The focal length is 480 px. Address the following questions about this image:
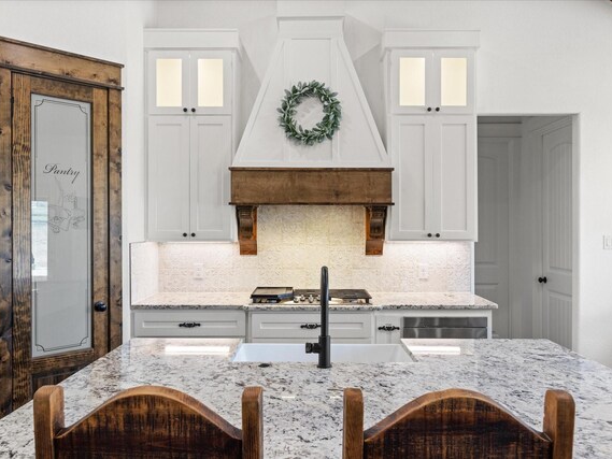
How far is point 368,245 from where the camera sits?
3.89 meters

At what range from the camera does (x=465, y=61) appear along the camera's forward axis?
3630mm

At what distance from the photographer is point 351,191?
3559 millimetres

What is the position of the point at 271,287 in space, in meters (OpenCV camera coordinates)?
(-0.28, 0.48, 3.93)

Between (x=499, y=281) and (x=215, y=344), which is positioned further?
(x=499, y=281)

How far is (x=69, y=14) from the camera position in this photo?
3091 mm

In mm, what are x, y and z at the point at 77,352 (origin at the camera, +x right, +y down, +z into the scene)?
(-1492, 802, 3136)

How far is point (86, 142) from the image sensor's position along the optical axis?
10.4ft

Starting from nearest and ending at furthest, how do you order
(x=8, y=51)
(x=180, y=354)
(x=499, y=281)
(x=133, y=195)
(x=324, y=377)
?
(x=324, y=377) → (x=180, y=354) → (x=8, y=51) → (x=133, y=195) → (x=499, y=281)

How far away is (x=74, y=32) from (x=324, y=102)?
1.74 m

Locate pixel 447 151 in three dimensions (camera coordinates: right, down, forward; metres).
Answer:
(1.08, -0.60, 3.62)

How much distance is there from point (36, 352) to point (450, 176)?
10.0 ft

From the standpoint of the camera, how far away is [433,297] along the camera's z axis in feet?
12.3

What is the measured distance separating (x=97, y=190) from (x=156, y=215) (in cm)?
56

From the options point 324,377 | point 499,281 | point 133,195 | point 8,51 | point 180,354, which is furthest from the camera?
point 499,281

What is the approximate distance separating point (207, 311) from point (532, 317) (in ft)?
11.1

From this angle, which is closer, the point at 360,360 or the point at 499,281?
the point at 360,360

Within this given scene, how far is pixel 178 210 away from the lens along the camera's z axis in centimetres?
368

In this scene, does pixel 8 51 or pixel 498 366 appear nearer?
pixel 498 366

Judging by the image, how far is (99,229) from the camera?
323 cm

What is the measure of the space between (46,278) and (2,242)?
352 mm

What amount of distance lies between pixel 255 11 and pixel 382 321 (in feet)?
8.94

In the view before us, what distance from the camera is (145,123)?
366 centimetres
